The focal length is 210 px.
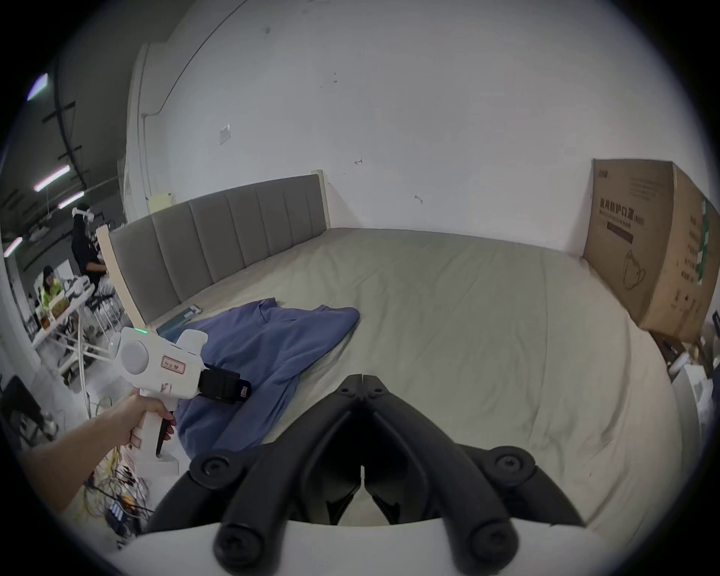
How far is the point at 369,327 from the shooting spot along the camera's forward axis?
42.9 centimetres

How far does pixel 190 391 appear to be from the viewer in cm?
20.1

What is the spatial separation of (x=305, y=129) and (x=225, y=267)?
1.013 metres

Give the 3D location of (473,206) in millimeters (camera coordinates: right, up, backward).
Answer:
(553, 402, -901)

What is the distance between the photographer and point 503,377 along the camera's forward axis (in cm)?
27.4

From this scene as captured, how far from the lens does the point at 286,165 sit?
130.0cm

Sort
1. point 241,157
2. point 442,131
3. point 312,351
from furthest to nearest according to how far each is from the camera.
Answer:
point 241,157
point 442,131
point 312,351

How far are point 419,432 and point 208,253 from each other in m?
0.894

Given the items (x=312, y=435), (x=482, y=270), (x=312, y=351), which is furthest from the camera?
(x=482, y=270)

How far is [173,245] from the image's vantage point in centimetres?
55.6

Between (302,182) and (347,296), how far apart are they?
2.762 ft

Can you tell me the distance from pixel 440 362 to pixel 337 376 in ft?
0.564

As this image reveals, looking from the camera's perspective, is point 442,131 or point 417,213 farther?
point 417,213

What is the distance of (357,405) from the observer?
8.3 centimetres

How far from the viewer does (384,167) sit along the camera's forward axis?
1022mm

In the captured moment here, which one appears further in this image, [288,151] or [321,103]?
[288,151]

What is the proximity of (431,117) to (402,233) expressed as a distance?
2.032 feet

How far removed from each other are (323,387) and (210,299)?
555 mm

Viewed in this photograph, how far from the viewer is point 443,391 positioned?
0.914 feet

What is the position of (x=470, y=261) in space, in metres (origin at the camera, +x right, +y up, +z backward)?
(0.382, 0.094, -0.672)

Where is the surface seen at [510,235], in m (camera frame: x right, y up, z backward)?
(0.742, 0.260, -0.863)

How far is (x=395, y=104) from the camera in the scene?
0.817m
